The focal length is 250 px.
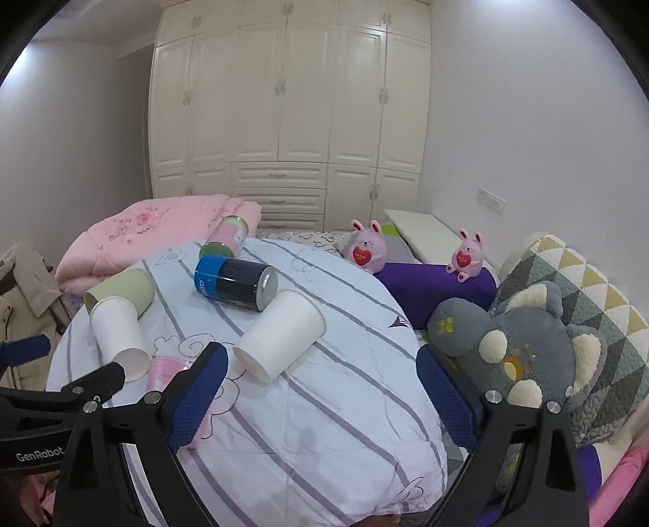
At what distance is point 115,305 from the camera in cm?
22.4

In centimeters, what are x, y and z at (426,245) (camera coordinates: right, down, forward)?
(54.1, -16.5, 119.1)

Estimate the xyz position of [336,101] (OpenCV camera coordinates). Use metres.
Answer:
(0.125, -1.337, 1.554)

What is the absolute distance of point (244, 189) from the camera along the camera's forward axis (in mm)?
1901

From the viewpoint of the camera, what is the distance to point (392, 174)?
1871mm

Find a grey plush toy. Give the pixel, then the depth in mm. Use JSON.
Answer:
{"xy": [523, 349], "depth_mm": 443}

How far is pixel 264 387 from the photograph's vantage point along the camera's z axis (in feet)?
0.77

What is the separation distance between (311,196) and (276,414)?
192.4cm

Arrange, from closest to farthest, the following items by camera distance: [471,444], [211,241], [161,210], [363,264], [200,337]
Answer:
[471,444]
[200,337]
[211,241]
[363,264]
[161,210]

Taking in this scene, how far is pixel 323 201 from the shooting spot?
1.99 meters

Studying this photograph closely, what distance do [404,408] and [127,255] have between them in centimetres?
101.4

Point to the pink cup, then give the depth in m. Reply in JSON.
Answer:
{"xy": [162, 371], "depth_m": 0.169}

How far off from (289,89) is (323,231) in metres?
1.23

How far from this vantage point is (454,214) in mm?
1416

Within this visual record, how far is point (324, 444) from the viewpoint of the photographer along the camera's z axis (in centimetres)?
18.5

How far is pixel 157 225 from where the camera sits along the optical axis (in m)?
1.01

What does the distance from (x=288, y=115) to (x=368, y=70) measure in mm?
736

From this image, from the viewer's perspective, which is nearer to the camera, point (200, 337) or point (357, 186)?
point (200, 337)

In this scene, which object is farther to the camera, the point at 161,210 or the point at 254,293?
the point at 161,210
